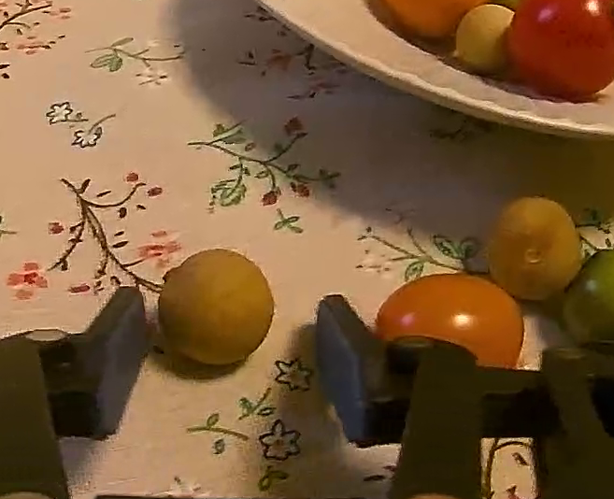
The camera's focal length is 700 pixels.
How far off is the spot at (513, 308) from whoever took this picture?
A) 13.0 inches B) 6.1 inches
B
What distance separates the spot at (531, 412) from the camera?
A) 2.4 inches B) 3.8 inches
B
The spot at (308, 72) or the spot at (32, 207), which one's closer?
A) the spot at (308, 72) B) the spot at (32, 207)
B
